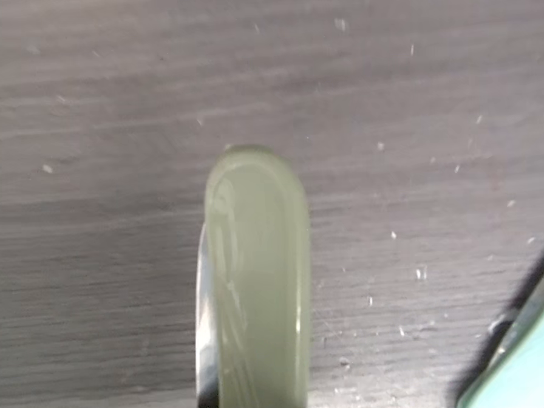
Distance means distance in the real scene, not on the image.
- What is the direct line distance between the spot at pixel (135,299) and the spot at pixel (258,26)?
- A string stretched from the spot at pixel (135,299) to the spot at pixel (258,26) would measure 0.11 m.
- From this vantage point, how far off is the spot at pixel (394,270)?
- Measured from the camera, the spot at pixel (394,270) is 0.16 m away.
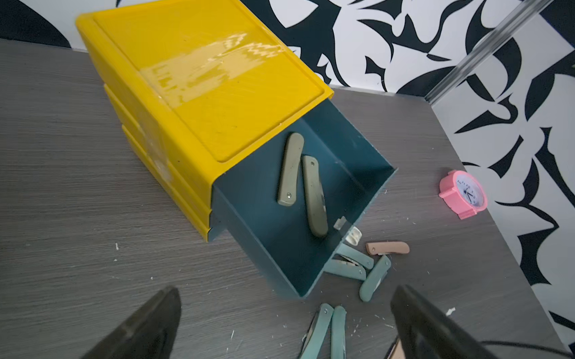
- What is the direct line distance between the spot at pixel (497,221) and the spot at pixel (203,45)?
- A string stretched from the spot at pixel (497,221) to the spot at pixel (203,45) would measure 0.85 m.
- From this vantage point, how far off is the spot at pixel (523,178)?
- Measured from the camera, the spot at pixel (523,178) is 0.61 m away.
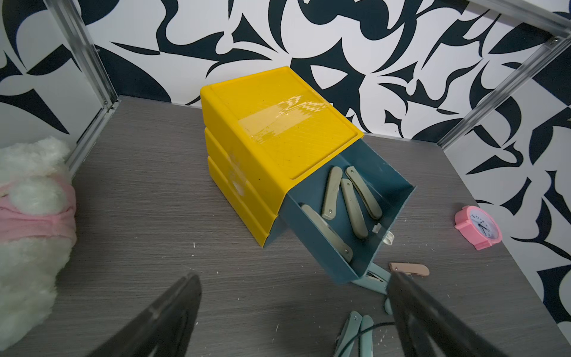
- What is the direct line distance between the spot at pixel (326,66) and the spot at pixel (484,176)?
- A string stretched from the spot at pixel (326,66) to the spot at pixel (484,176) would measure 0.67 m.
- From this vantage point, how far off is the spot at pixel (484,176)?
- Measured from the camera, the spot at pixel (484,176) is 0.71 m away.
